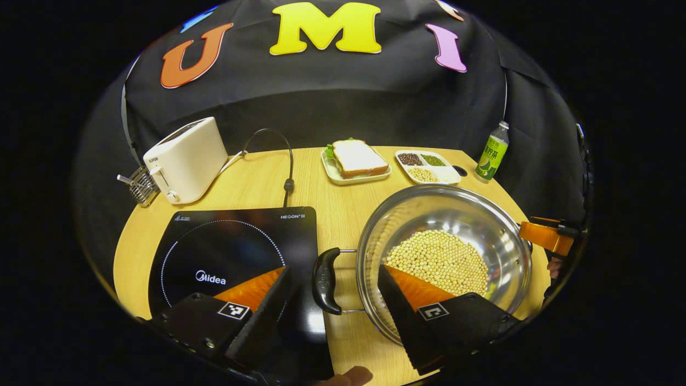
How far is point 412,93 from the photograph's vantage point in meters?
0.446

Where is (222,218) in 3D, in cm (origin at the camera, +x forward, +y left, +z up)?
(20.9, 17.5, -4.1)

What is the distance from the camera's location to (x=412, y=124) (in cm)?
52.3

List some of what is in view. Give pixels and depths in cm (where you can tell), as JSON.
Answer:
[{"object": "tabletop", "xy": [254, 182], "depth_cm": 34.8}, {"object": "toaster", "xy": [186, 158]}, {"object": "cooktop", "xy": [232, 253], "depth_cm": 16.5}]

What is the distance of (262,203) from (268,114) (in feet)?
1.118

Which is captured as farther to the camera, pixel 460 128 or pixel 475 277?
pixel 460 128

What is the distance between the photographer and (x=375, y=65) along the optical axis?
38.6 cm

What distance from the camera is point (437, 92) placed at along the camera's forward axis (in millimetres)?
432

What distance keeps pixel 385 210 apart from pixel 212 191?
0.372 metres

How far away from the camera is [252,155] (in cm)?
45.9

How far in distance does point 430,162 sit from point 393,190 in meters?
0.158

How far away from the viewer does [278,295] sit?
0.101 meters

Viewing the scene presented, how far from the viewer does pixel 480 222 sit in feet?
0.672

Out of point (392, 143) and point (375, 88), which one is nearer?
point (375, 88)

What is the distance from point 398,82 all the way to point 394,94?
52 millimetres

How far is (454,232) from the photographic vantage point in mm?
224

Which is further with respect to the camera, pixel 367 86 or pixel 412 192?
pixel 367 86

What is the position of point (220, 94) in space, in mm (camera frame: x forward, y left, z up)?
(359, 380, 354)
